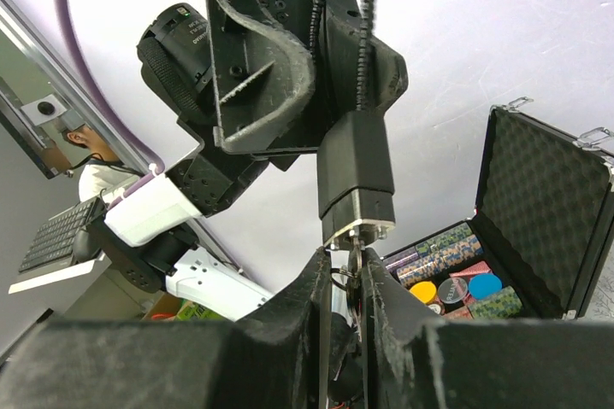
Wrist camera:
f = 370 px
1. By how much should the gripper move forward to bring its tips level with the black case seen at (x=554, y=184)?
It's 0.245 meters.
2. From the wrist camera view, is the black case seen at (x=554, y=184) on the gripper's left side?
No
